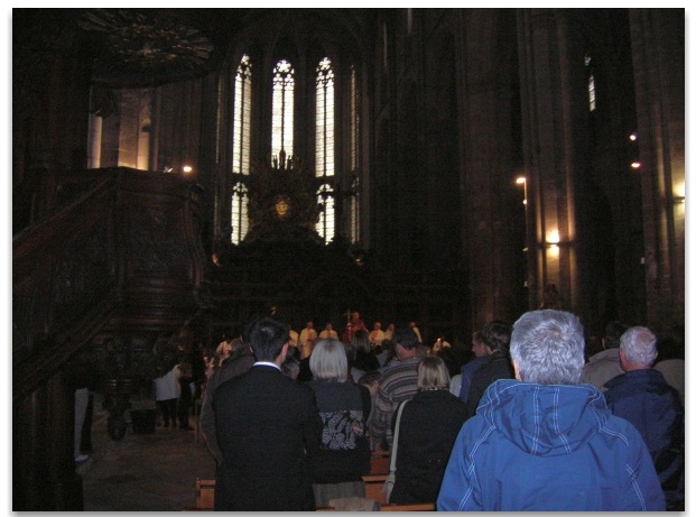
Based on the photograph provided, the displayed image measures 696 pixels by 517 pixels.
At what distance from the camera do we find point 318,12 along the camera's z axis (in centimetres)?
3472

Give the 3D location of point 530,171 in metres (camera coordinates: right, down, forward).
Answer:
(4.23, -2.02, 14.88)

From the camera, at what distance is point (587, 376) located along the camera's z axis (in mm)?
4355

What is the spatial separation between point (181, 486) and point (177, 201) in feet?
11.4

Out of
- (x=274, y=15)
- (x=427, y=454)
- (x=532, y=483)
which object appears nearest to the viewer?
(x=532, y=483)

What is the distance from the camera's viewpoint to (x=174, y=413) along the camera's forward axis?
34.2ft

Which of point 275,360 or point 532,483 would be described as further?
point 275,360

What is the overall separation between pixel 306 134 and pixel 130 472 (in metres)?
33.5

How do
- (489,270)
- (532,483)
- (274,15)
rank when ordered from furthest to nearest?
1. (274,15)
2. (489,270)
3. (532,483)

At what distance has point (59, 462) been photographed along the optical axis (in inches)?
183

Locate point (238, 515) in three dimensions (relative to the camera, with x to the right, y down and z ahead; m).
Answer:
(-0.43, 1.01, 2.53)

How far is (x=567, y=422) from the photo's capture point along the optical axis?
63.5 inches

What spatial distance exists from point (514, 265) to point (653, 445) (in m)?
15.5

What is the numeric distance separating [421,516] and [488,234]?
1608 cm

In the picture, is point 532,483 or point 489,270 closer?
point 532,483

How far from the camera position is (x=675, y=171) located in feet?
35.3

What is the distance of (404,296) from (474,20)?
8.59 m

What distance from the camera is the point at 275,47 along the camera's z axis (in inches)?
1526

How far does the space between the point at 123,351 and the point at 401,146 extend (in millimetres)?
24030

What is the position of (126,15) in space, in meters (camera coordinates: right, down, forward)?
(-1.56, -1.71, 4.53)

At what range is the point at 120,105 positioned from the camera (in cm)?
1112

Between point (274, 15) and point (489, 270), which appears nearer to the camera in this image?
point (489, 270)

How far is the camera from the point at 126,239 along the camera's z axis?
3.79 m
